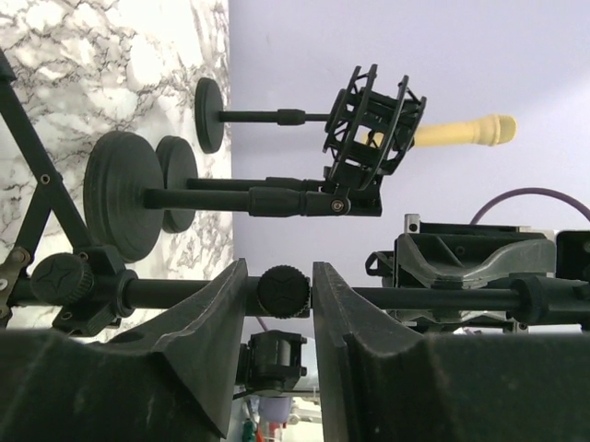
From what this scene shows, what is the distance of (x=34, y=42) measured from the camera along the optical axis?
0.200 m

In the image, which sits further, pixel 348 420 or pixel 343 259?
pixel 343 259

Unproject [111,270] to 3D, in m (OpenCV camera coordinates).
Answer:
(-0.086, 0.021, 0.165)

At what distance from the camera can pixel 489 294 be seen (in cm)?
16.7

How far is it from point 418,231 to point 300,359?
33.6 centimetres

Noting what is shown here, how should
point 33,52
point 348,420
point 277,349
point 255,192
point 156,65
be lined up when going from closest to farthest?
point 348,420 → point 33,52 → point 255,192 → point 156,65 → point 277,349

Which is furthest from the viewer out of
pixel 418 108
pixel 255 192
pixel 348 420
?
pixel 255 192

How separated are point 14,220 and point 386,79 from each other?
2.321 ft

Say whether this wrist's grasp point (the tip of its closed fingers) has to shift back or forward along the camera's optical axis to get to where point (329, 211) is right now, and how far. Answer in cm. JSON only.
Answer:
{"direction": "forward", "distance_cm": 14.1}

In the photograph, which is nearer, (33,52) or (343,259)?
(33,52)

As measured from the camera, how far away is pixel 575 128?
735 mm

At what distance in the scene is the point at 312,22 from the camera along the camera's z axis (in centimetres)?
71.6

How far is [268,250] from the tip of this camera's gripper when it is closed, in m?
0.681

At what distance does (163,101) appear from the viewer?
1.257 ft

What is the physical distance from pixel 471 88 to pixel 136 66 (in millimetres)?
660

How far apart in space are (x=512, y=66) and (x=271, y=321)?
754 mm

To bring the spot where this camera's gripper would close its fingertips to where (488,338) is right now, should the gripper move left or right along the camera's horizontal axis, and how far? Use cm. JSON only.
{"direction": "right", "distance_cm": 2.5}

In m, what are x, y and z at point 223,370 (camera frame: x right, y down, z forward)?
(-0.017, 0.034, 0.084)

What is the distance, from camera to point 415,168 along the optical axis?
766 mm

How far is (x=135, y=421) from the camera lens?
4.5 cm

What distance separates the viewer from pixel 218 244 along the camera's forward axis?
25.49 inches

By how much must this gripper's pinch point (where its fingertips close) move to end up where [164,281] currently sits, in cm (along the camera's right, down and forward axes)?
(-5.7, 0.8, 2.2)

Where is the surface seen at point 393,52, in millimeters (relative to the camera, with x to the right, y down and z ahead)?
(194, -352, 726)

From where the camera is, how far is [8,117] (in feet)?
0.524

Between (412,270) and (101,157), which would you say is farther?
(101,157)

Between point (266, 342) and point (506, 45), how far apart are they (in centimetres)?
72.3

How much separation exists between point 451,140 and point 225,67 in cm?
41.8
